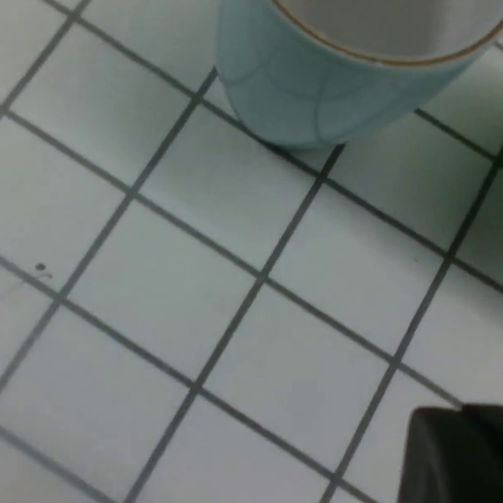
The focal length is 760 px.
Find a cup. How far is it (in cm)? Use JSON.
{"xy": [347, 52], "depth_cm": 17.3}
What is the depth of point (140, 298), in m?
0.228
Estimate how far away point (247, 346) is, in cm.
22.9
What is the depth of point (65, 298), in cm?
22.4
